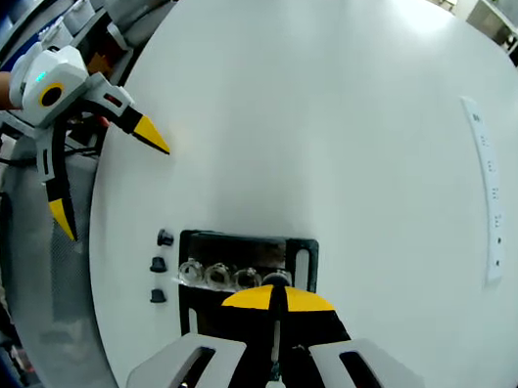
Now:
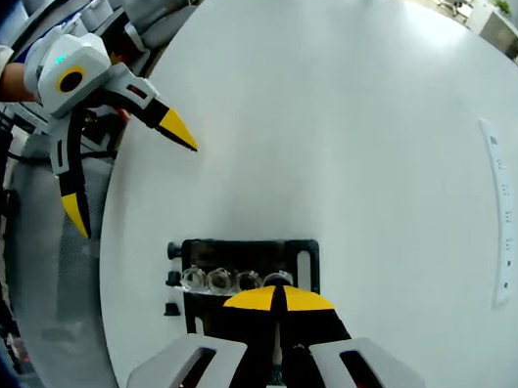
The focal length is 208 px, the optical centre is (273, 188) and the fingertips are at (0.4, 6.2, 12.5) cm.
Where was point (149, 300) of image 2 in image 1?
[141, 295]
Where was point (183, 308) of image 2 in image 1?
[176, 298]
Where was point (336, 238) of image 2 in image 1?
[329, 235]
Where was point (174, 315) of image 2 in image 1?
[162, 302]
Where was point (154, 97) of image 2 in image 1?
[128, 105]
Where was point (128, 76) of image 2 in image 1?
[105, 85]
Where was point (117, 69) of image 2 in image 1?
[95, 79]
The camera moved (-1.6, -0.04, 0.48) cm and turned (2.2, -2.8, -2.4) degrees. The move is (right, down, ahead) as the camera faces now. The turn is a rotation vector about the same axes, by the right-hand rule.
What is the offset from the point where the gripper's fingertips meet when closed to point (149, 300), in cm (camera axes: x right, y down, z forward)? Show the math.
Same point in image 1: (141, 295)
Lens distortion: too large to triangulate
Estimated depth ≈ 18.8 cm
Right of the camera ≈ -14.8 cm
Down from the camera ≈ 13.4 cm
From the fingertips = (right, down, depth) − fingertips = (-14.8, 13.4, 18.8) − (0.4, 6.2, 12.5) = (-15.2, 7.2, 6.3) cm
Is that point where the fingertips would close? no
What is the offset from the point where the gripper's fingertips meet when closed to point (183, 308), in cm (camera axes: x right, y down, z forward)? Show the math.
Same point in image 1: (176, 298)
Lens distortion: too large to triangulate
Estimated depth ≈ 18.4 cm
Right of the camera ≈ -9.9 cm
Down from the camera ≈ 13.2 cm
From the fingertips = (right, down, depth) − fingertips = (-9.9, 13.2, 18.4) − (0.4, 6.2, 12.5) = (-10.3, 7.0, 5.9) cm
Is that point where the fingertips would close? no
